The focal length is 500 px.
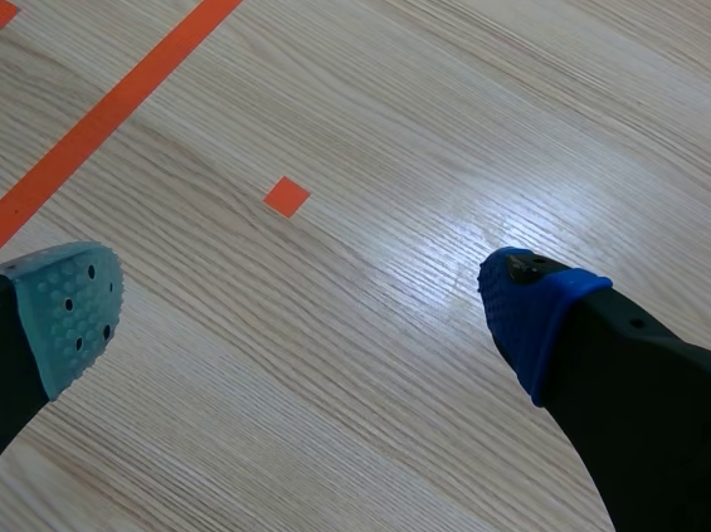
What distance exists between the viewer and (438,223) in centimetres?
29.6

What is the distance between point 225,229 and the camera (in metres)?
0.28

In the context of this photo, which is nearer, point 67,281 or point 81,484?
point 67,281

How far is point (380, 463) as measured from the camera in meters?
0.25

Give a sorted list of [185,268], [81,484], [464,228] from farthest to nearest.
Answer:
[464,228] > [185,268] > [81,484]

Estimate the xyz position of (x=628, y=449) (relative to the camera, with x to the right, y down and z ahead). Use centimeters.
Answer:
(4.4, 2.9, 8.0)

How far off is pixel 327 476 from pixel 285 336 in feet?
0.24

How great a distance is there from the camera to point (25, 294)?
82 mm

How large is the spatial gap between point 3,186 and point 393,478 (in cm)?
26.2

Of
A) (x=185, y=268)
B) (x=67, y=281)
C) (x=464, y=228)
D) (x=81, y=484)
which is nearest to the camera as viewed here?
(x=67, y=281)

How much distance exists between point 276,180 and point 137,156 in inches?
3.20

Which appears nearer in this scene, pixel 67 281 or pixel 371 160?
pixel 67 281

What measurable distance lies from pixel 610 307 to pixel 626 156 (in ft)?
0.96

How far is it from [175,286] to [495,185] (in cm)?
20.0

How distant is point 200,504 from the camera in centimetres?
23.3

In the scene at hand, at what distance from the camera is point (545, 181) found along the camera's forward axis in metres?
0.32

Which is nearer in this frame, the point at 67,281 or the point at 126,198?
the point at 67,281

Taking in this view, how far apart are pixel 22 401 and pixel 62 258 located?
0.085 feet

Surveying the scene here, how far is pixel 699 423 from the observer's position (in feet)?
0.22

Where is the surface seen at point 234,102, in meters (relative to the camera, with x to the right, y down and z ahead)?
(-0.075, -0.102, 0.301)

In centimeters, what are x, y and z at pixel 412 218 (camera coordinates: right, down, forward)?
(3.4, -2.9, 29.4)

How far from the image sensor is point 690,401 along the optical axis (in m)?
0.07

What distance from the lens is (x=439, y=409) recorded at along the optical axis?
10.35 inches
